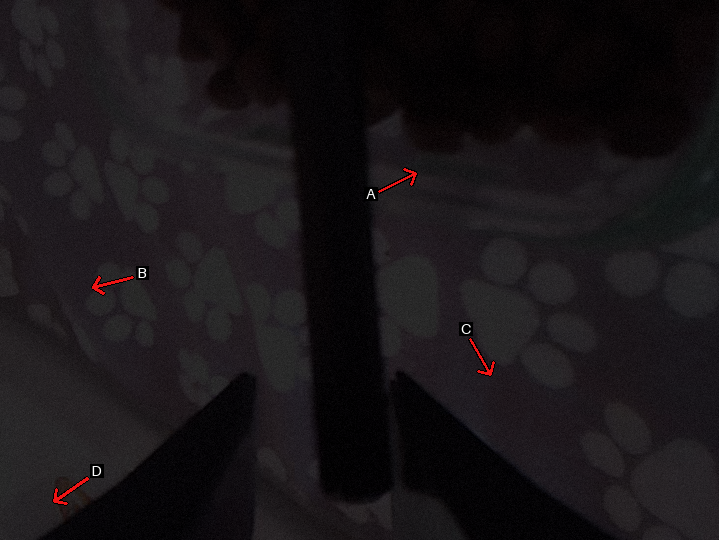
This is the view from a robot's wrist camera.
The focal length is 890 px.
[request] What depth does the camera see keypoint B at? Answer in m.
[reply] 0.315m
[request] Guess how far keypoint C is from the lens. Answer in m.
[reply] 0.203m
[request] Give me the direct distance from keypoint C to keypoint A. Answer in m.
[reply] 0.089m
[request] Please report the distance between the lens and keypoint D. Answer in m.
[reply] 0.383m
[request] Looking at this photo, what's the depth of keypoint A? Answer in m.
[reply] 0.125m
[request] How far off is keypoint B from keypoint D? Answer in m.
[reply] 0.120m
